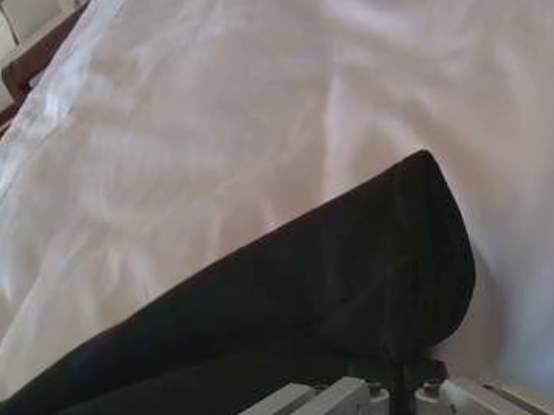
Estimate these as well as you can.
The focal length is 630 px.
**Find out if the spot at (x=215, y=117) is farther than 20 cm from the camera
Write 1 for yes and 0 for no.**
1

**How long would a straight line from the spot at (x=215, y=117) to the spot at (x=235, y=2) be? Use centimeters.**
Roughly 20.1 cm.

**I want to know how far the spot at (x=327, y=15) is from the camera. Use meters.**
Roughly 0.514 m.

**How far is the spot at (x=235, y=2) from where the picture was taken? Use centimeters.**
Roughly 66.6 cm.

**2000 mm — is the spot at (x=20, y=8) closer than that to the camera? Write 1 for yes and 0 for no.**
0

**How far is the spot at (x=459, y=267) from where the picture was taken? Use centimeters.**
Roughly 22.8 cm.

